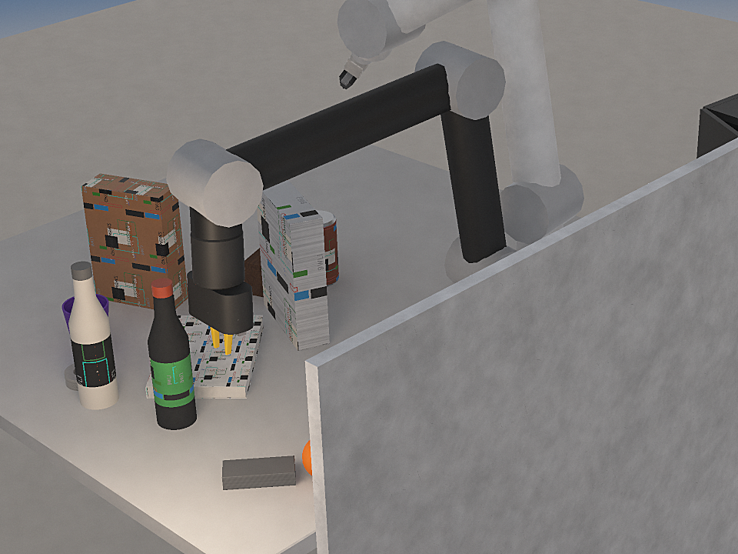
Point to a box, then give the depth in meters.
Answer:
(294, 265), 2.308 meters

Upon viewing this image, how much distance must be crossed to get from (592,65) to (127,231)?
419.0cm

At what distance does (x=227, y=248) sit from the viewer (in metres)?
1.996

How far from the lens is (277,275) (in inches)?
94.67

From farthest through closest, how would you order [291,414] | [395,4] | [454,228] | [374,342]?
[454,228], [395,4], [291,414], [374,342]

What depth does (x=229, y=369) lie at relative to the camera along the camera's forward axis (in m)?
2.292

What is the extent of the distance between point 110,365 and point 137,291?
31.3 centimetres

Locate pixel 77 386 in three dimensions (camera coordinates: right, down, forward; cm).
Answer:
(-45.5, 17.1, 228.8)

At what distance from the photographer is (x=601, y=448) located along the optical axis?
6.749 ft

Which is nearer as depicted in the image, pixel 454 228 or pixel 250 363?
pixel 250 363

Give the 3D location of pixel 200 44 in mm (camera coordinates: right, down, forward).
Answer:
(-780, -1075, 6784)

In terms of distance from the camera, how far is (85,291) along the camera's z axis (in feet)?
7.105

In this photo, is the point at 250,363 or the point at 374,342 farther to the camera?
the point at 250,363

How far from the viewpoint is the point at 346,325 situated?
96.45 inches

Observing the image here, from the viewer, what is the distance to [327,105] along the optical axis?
19.745ft

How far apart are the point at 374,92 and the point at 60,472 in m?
1.978

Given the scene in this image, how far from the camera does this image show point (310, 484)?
204.8 cm

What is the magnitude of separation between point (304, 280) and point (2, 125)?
3.915m
